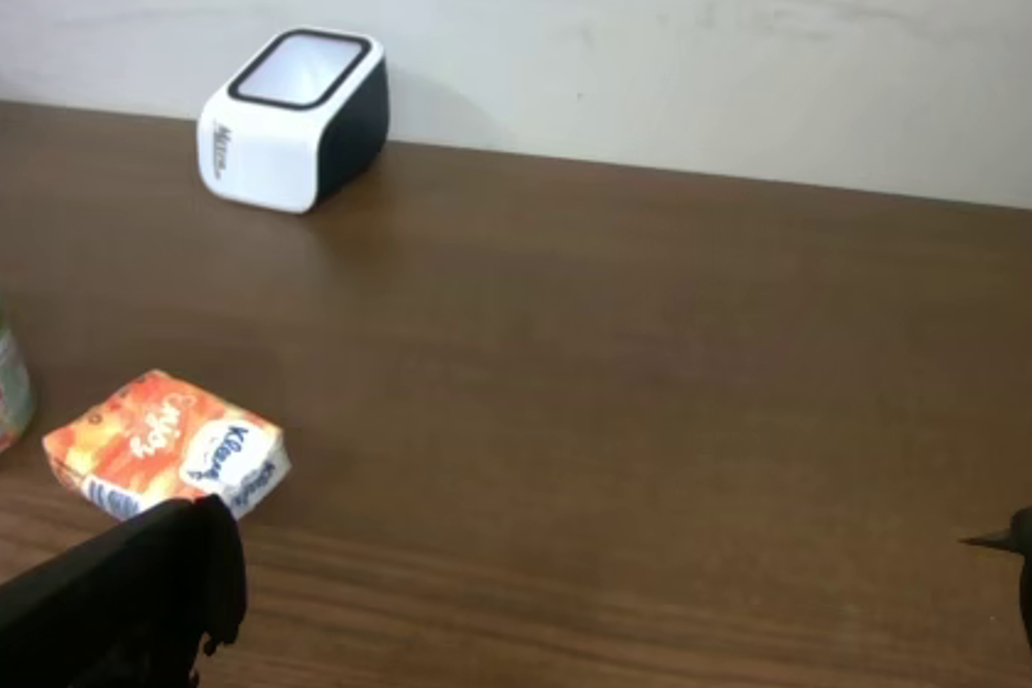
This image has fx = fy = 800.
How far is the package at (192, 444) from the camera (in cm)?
29.8
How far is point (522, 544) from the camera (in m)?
0.303
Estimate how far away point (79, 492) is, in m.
0.309
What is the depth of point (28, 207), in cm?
50.5
